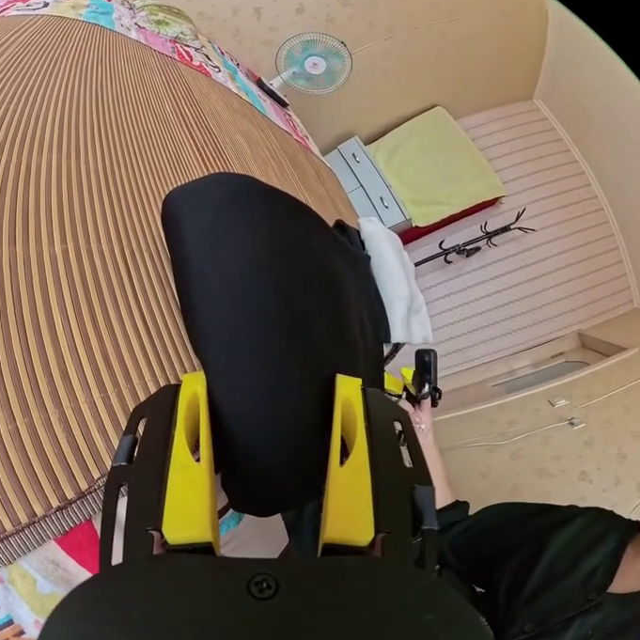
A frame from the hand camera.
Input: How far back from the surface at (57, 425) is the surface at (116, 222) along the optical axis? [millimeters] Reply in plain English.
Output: Roughly 91 mm.
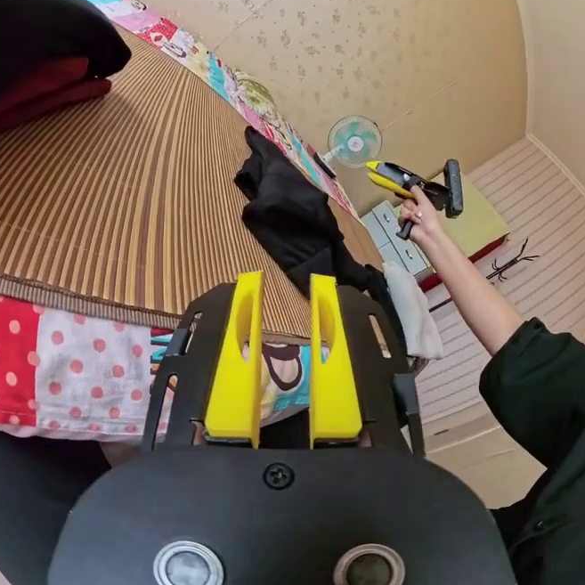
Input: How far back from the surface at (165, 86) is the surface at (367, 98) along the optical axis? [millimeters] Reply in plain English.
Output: Roughly 1267 mm.
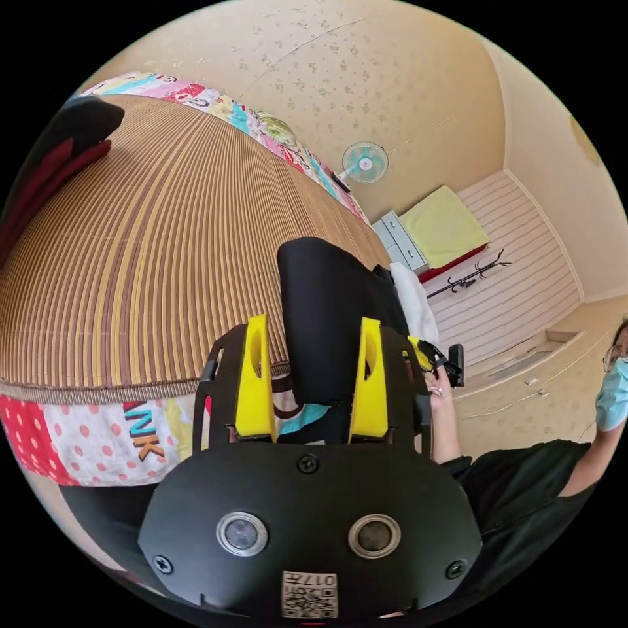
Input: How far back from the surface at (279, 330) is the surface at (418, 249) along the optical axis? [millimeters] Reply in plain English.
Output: Roughly 1976 mm.
